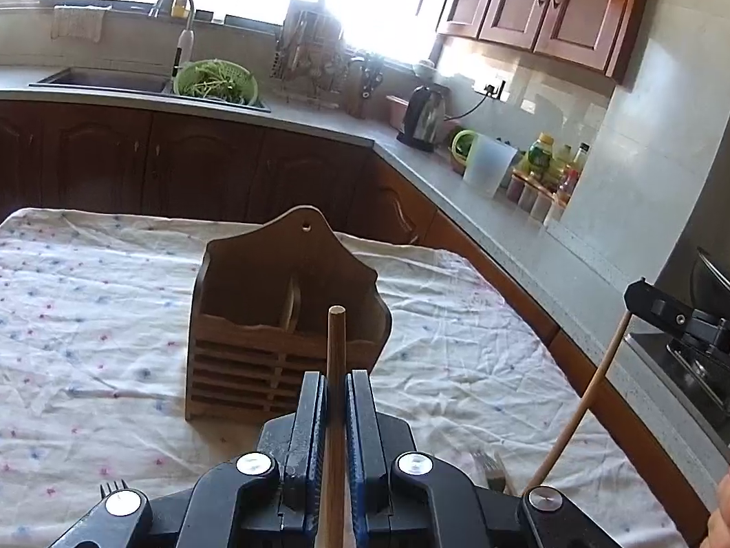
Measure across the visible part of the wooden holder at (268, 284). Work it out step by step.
Physical size ≈ 16.4 cm
Edge pixels: (188, 352), (376, 277)
Size in the image = √((376 − 188)² + (352 − 277)²) = 202 px
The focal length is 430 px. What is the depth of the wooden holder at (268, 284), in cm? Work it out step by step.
Distance from the camera = focal length × physical size / size in the image = 430 × 16.4 / 202 = 34.9 cm
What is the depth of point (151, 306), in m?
0.45
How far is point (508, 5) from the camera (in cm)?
112.7
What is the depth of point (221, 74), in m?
1.38
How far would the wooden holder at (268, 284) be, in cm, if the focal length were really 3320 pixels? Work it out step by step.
Distance from the camera = focal length × physical size / size in the image = 3320 × 16.4 / 202 = 269.5 cm
